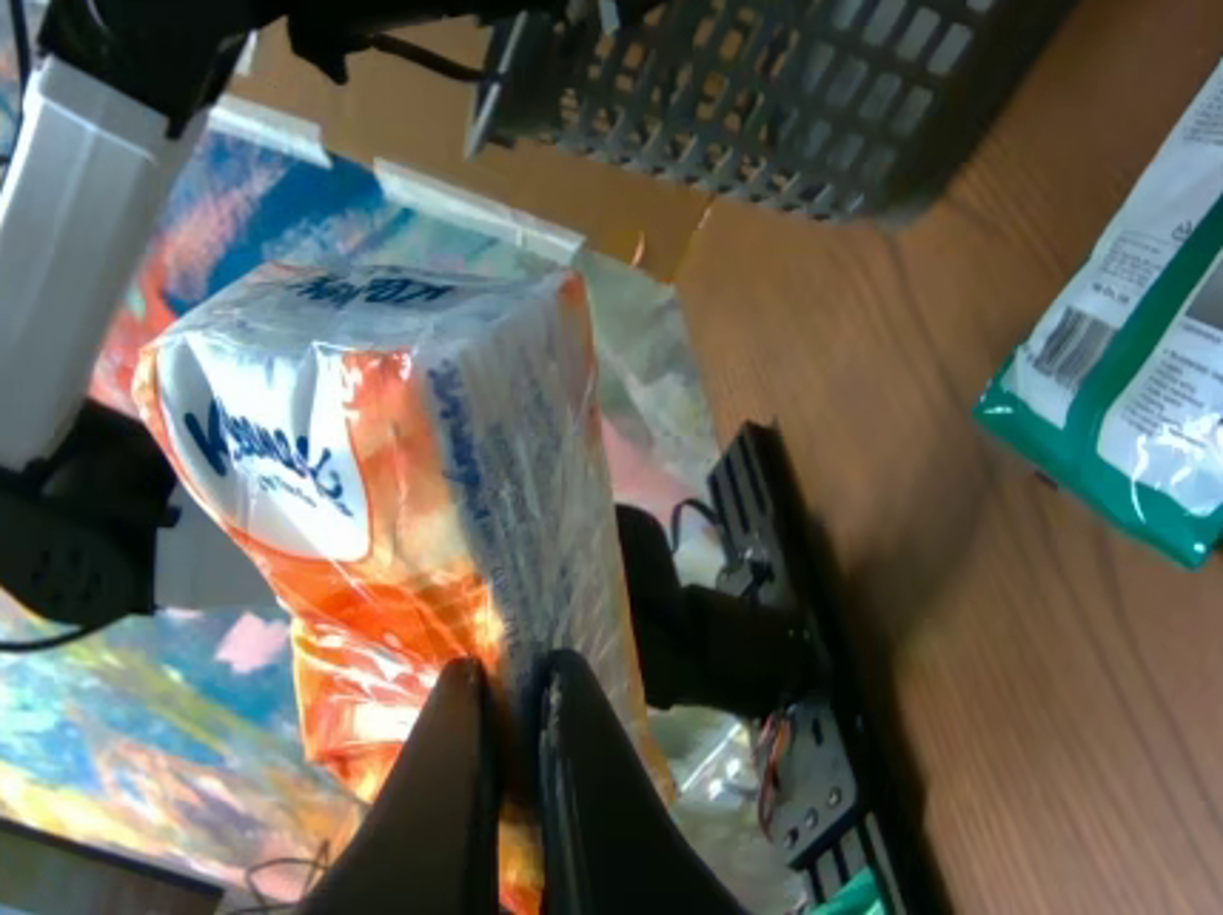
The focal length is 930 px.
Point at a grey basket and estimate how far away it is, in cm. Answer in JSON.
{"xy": [799, 89], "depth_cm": 51.4}
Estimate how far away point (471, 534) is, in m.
0.085
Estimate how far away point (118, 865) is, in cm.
137.5
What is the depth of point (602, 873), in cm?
5.7
